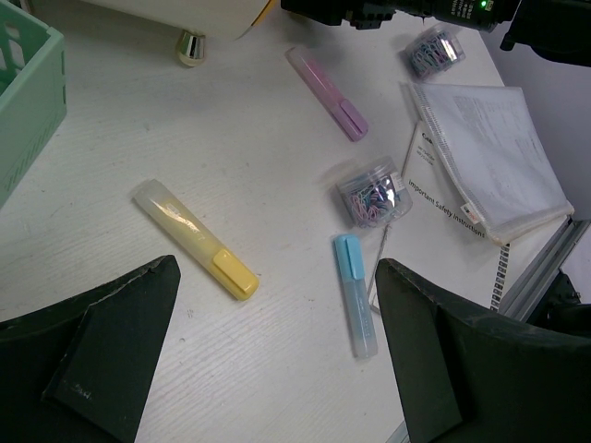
Taking depth into account, what's the distance between the blue highlighter at (354, 293) and the spot at pixel (417, 194)?
1) 16.4 centimetres
2) 5.5 centimetres
3) 28.3 centimetres
4) 9.5 centimetres
1

Please tell me the depth of the spot at pixel (494, 271) as seen from the camera.
1) 5.5 centimetres
2) 45.4 centimetres
3) 11.1 centimetres
4) 22.5 centimetres
2

Would you say the blue highlighter at (354, 293) sits under 70 centimetres away from the camera?
1) Yes
2) No
1

Estimate the camera's range to the yellow highlighter at (194, 238).
1) 27.6 centimetres
2) 10.1 centimetres
3) 16.7 centimetres
4) 6.1 centimetres
1

Tell me if the spot at pixel (548, 173) is farther away than the spot at pixel (104, 413).
1) Yes
2) No
1

